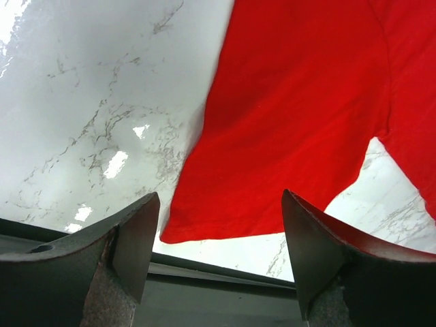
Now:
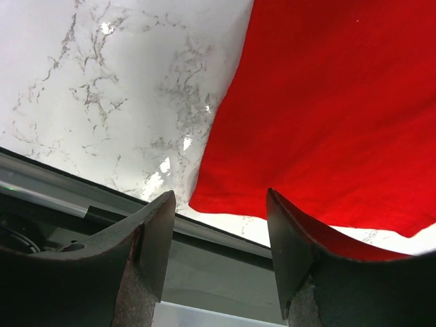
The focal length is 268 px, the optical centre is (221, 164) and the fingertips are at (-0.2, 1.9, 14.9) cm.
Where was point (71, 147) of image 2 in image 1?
[68, 206]
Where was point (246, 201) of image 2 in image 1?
[204, 227]
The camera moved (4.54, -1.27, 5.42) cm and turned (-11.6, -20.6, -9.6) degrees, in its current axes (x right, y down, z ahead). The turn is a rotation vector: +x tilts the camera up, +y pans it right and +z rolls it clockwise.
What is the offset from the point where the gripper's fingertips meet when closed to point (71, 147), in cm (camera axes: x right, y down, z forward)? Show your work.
Match in image 1: (68, 206)
Lens distortion: small
Corrected for the turn = (68, 206) rotated by (11.6, 20.6, 9.6) degrees = (178, 134)
Parallax in x = 178 − 71 = 107 px
Pixels from centre = 178 − 221 = -43 px
Depth = (focal length × move right − pixels from centre × move ahead) ÷ parallax = (268 × 4.54 − (-43) × 5.42) ÷ 107 = (1216.72 − (-233.06)) ÷ 107 = 1449.78 ÷ 107 = 13.5 cm
Right of the camera = (x − centre x) × depth ÷ focal length = (71 − 221) × 13.5 ÷ 268 = -7.6 cm
Down from the camera = (y − centre y) × depth ÷ focal length = (147 − 164) × 13.5 ÷ 268 = -0.9 cm
From the fingertips = (right, down, depth) − fingertips = (-7.6, -0.9, 13.5) − (-0.2, 1.9, 14.9) = (-7.4, -2.8, -1.4) cm
Between the fingers? no
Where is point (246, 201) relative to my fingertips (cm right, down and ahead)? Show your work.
Match in image 1: (204, 227)
Lens distortion: small
Corrected for the turn = (204, 227) rotated by (11.6, 20.6, 9.6) degrees = (296, 177)
Parallax in x = 296 − 246 = 50 px
Pixels from centre = 296 − 221 = 75 px
Depth = (focal length × move right − pixels from centre × move ahead) ÷ parallax = (268 × 4.54 − 75 × 5.42) ÷ 50 = (1216.72 − 406.5) ÷ 50 = 810.22 ÷ 50 = 16.2 cm
Right of the camera = (x − centre x) × depth ÷ focal length = (246 − 221) × 16.2 ÷ 268 = 1.5 cm
Down from the camera = (y − centre y) × depth ÷ focal length = (201 − 164) × 16.2 ÷ 268 = 2.2 cm
From the fingertips = (right, down, depth) − fingertips = (1.5, 2.2, 16.2) − (-0.2, 1.9, 14.9) = (1.7, 0.3, 1.3) cm
Between the fingers? maybe
